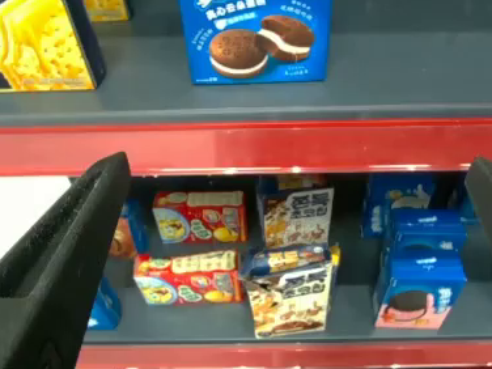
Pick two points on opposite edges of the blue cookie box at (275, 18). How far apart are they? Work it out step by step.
Real size ~ 10.1 cm
Edges: (182, 18), (330, 18)
Size in pixels = 330 - 182 = 148 px
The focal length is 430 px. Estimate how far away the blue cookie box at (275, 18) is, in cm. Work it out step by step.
Depth = focal length * real size / size in pixels = 430 * 10.1 / 148 = 29.3 cm
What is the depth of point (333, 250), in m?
0.515
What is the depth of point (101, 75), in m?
0.337
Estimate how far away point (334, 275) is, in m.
0.526
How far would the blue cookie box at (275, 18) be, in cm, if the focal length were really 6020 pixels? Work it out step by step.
Depth = focal length * real size / size in pixels = 6020 * 10.1 / 148 = 410.8 cm
